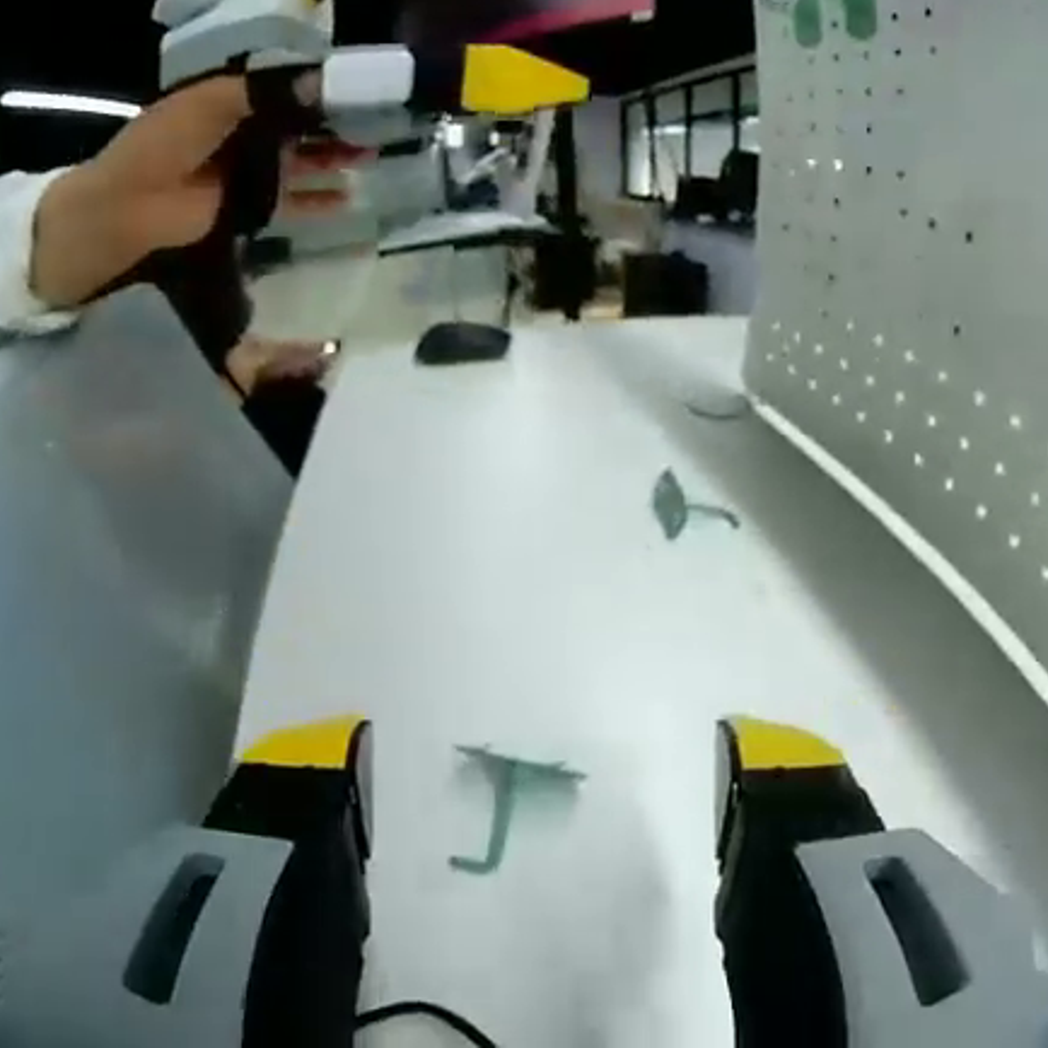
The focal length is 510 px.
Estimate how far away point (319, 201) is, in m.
0.225
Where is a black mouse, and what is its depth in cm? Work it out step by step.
Pixel: (455, 341)
Endpoints: (418, 342), (508, 342)
Size in the image = 508 − 418 = 90 px
True size ≈ 9.0 cm
Depth = focal length × true size ÷ size in the image = 510 × 9.0 ÷ 90 = 51.0 cm
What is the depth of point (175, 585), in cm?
19.3
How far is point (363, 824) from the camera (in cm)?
8.2
